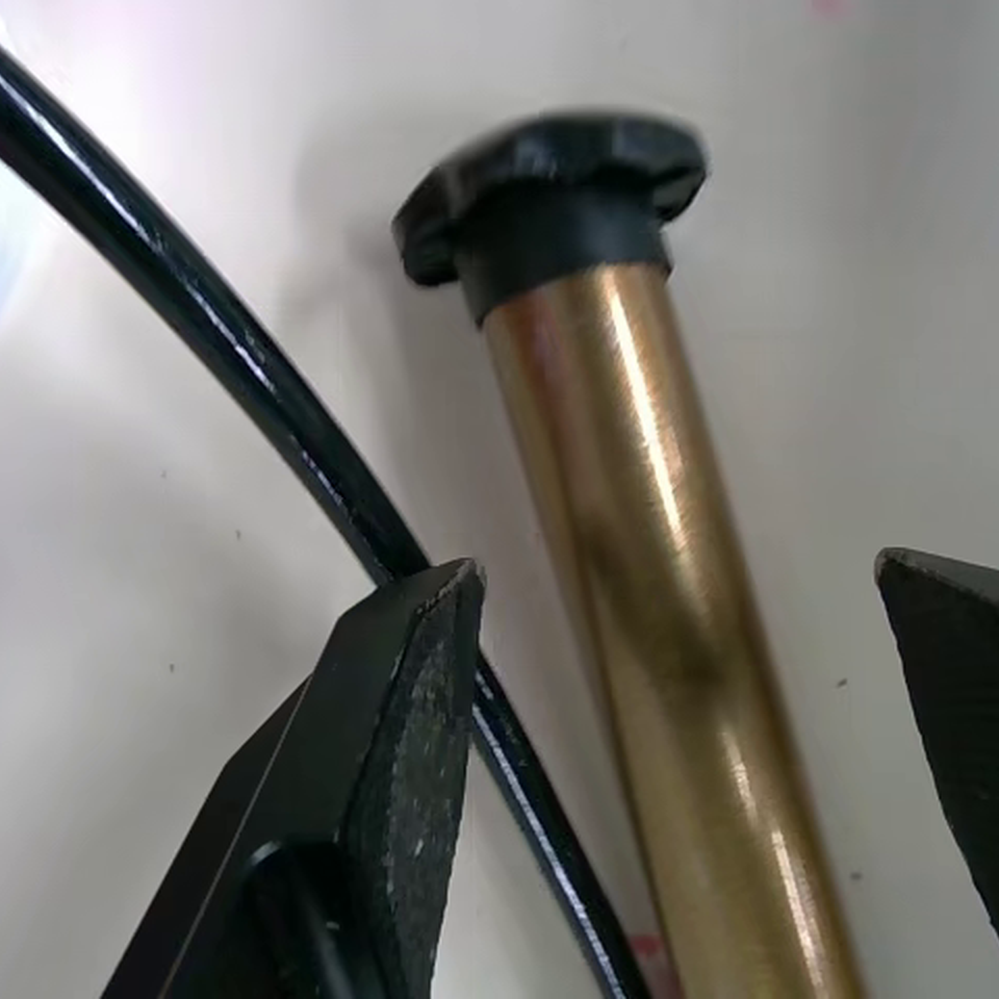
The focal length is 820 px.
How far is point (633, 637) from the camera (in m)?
0.113
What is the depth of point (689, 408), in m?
0.117
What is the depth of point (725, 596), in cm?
11.5
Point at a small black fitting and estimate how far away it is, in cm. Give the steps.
Pixel: (556, 196)
Edges: (400, 250), (704, 163)
Span in the image = √((704 - 400)² + (250 - 163)²) = 316 px
Real span ≈ 4.6 cm
Depth = focal length × real span / span in the image = 820 × 4.6 / 316 = 11.9 cm
